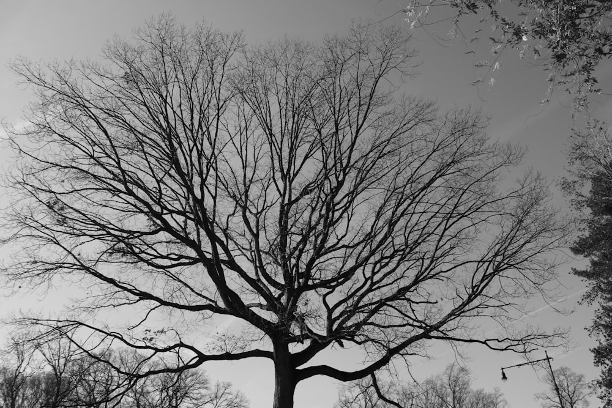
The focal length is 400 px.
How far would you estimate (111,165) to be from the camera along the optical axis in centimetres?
852

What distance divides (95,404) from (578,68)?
8.49 metres

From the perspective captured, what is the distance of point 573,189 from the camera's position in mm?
17578

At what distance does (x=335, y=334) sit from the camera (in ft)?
27.0

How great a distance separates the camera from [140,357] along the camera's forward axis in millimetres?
10141

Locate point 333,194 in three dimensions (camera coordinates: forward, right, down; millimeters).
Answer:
(9109, 620, -209)

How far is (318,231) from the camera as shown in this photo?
30.8ft

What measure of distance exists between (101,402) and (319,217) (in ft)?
18.1

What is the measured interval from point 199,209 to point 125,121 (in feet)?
9.32

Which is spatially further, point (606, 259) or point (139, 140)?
point (606, 259)

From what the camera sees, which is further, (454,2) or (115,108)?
(115,108)

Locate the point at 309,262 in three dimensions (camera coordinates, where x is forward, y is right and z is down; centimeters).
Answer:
(876, 7, 129)

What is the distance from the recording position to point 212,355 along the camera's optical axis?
8750 mm

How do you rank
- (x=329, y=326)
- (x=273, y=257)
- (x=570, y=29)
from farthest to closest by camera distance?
1. (x=273, y=257)
2. (x=329, y=326)
3. (x=570, y=29)

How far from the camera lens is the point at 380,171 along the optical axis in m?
10.6

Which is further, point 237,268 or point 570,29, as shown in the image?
point 237,268

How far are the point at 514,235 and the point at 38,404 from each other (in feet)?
114

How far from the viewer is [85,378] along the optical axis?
7.77 m

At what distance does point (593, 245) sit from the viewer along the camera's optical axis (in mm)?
19656

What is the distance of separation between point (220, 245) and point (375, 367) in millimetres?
4417

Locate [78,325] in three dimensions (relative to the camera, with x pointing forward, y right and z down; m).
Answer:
(7.99, -4.54, 2.43)

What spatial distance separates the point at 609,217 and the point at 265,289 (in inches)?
790

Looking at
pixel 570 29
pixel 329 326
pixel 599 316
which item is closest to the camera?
pixel 570 29
